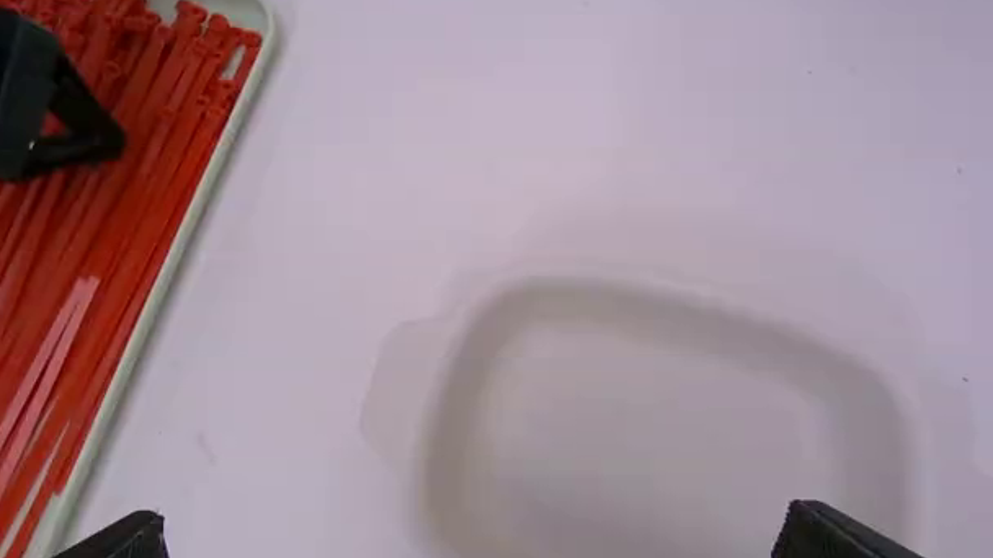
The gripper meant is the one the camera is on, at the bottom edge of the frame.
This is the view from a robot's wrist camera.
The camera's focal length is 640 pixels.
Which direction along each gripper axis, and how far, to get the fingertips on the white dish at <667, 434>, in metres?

right 0.09 metres, then down 0.10 metres, then forward 0.16 metres

